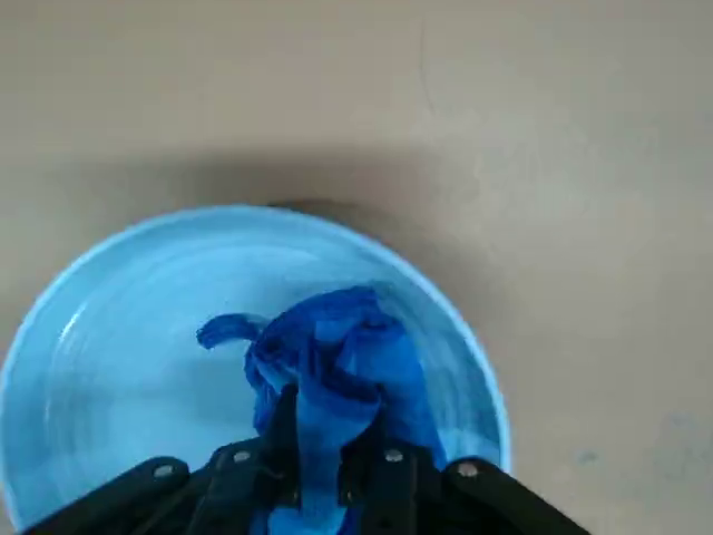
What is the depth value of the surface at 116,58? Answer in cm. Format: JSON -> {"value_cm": 16.2}
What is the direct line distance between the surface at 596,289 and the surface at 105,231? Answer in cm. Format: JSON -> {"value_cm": 19.9}
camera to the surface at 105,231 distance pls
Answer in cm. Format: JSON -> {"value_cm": 17.4}
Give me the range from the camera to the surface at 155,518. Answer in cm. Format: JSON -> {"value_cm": 8.4}
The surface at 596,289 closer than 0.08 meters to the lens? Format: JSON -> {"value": false}
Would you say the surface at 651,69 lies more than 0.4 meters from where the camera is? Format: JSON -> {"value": false}
